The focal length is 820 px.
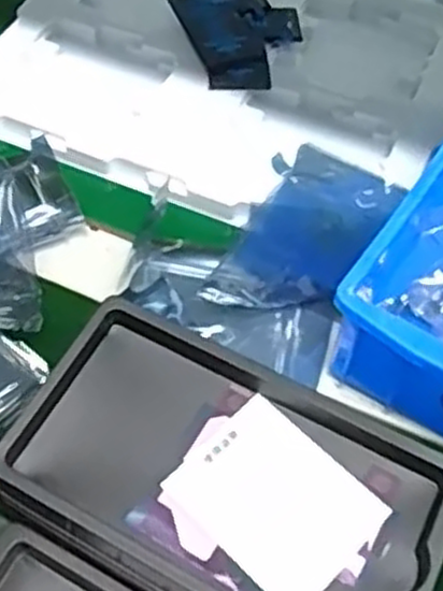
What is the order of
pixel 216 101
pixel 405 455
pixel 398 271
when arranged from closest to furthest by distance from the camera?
1. pixel 405 455
2. pixel 398 271
3. pixel 216 101

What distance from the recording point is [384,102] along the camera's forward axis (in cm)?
50.0

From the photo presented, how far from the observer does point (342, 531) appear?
310 millimetres

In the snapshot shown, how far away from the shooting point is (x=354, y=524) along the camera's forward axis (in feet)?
1.024

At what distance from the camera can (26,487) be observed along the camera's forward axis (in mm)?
298

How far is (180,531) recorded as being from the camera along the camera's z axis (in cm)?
30.5

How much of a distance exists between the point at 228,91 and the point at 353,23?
12.1 centimetres

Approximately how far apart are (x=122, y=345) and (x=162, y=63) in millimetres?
224

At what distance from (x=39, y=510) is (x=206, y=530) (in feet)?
0.205

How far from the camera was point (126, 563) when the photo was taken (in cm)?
29.3

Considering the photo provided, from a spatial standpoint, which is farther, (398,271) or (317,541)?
(398,271)

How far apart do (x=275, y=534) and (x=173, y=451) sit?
4.9cm

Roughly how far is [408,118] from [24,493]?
12.57 inches

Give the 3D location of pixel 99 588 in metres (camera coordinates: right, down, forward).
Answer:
(-0.047, 0.112, 0.313)

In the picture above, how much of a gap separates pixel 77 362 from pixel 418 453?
5.44 inches

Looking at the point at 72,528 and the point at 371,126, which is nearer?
the point at 72,528

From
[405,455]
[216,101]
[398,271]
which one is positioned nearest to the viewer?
[405,455]

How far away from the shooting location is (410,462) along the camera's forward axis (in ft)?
1.063

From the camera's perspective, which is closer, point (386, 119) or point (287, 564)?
point (287, 564)

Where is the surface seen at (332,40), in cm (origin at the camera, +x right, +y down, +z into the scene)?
(7.2, -16.7, 53.9)

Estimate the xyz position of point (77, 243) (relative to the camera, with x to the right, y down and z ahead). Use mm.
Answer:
(-76, -28, 426)

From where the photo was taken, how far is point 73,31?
1.704 feet

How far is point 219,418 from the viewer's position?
0.330 m
